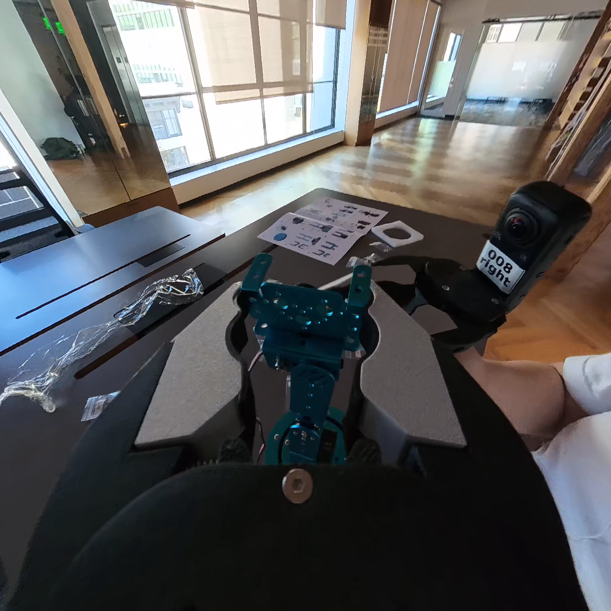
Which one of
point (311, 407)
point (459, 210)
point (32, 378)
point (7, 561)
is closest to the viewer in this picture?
point (311, 407)

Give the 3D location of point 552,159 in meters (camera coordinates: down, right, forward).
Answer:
(-2.754, 4.627, 4.869)

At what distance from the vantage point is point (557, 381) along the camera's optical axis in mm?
335

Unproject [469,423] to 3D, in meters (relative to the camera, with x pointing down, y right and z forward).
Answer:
(0.029, 0.041, 0.065)

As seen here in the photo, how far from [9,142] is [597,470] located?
3778 mm

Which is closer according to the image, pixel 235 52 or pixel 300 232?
pixel 300 232

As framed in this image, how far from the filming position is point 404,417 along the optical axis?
0.066 meters

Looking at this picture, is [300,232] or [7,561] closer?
[7,561]

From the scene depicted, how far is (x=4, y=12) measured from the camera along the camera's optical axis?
5.470ft

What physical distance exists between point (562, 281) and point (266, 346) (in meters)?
3.259

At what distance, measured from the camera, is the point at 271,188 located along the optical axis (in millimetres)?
4100

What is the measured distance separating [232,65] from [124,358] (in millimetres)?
4752

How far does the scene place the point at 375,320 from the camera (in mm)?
100

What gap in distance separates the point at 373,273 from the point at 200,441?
184 millimetres

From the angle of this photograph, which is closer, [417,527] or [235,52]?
[417,527]

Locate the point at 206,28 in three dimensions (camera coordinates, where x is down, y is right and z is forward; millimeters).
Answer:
(-3436, -1232, 3211)

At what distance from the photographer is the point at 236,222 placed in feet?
10.725

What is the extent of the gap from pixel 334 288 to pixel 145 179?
3.272 metres

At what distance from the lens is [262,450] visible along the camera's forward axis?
0.374 meters

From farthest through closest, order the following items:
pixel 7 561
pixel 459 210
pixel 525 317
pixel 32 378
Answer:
1. pixel 459 210
2. pixel 525 317
3. pixel 32 378
4. pixel 7 561

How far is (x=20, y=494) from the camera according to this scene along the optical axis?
33.8 centimetres

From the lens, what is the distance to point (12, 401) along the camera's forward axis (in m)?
0.429

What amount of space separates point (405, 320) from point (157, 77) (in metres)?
4.298
